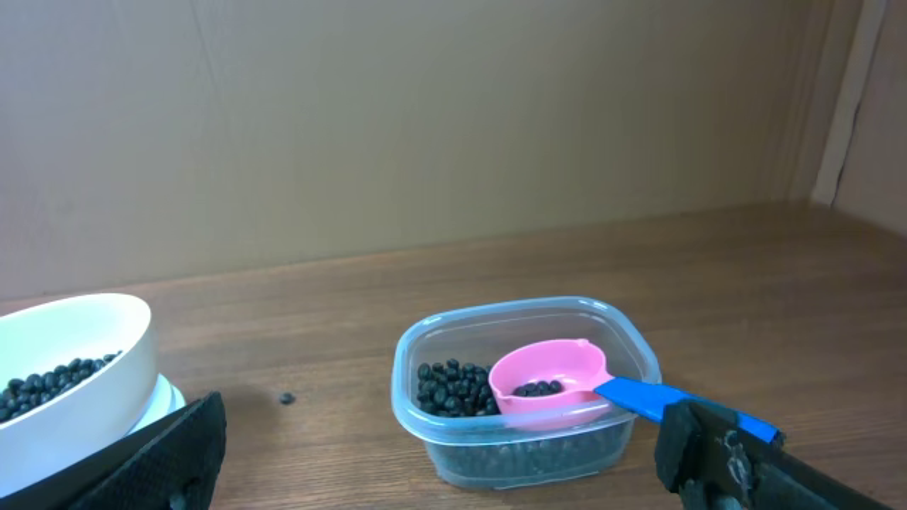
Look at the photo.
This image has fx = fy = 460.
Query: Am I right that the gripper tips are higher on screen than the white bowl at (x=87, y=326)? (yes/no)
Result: no
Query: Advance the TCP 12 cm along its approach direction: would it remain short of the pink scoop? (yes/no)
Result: yes
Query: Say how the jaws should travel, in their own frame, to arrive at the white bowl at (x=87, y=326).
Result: left: 29.6 cm / down: 13.6 cm / forward: 23.8 cm
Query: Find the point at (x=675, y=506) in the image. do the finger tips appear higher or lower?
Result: higher
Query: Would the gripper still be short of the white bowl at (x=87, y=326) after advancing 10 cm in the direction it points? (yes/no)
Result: yes
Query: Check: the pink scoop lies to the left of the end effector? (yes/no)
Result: no
